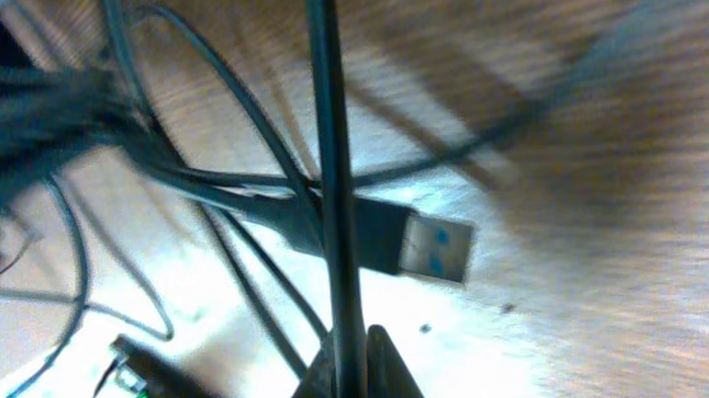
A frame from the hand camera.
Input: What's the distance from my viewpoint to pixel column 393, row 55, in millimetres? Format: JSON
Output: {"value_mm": 86}
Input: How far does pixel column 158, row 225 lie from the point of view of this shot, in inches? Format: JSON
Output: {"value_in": 10}
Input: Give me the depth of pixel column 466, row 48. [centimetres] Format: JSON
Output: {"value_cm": 8}
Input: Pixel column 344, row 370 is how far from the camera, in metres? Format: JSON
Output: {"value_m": 0.07}
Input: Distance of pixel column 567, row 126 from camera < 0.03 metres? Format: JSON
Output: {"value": false}
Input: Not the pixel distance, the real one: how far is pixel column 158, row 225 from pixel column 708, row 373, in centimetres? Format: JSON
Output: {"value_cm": 25}
